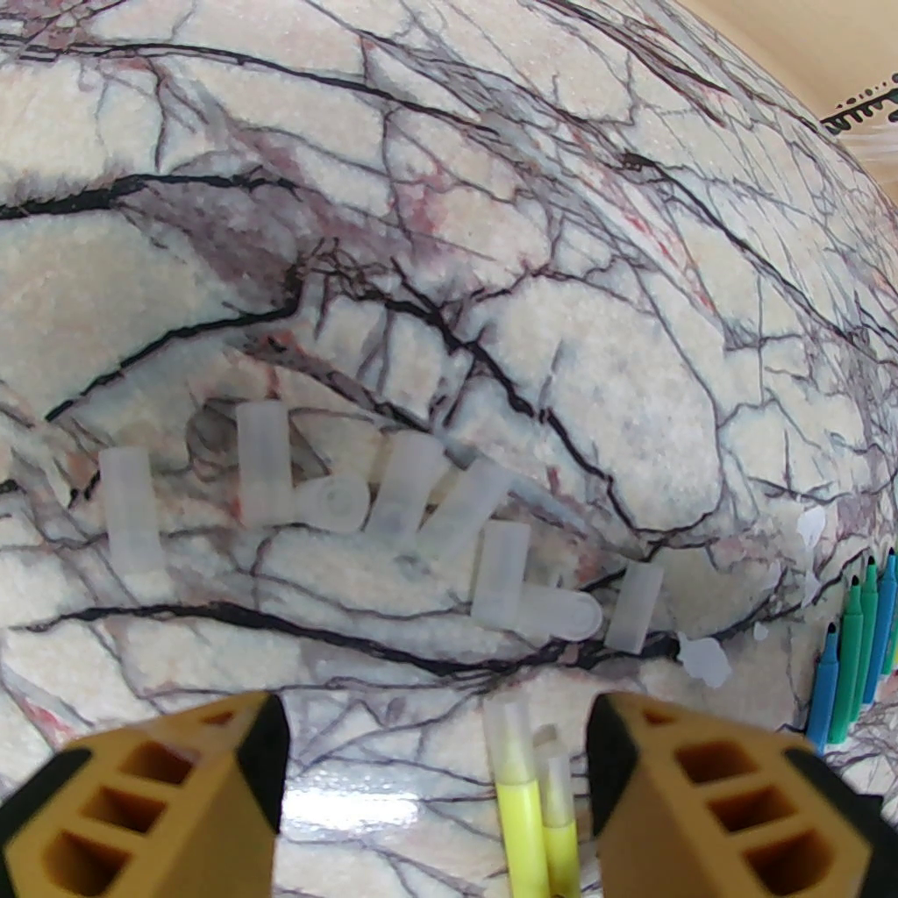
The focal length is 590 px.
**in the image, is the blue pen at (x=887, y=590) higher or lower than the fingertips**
Higher.

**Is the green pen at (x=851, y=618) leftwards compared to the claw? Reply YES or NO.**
NO.

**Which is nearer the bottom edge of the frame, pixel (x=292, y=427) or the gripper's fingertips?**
The gripper's fingertips.

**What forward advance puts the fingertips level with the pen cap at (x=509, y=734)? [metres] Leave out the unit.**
0.059

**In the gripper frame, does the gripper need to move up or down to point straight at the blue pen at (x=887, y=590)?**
down

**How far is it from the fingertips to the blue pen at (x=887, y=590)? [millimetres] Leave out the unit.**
403

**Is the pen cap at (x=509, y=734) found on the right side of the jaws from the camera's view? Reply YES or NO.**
YES.

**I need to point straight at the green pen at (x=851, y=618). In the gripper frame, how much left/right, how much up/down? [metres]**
0.275 right and 0.155 down

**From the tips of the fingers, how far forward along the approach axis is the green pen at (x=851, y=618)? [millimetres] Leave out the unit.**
127

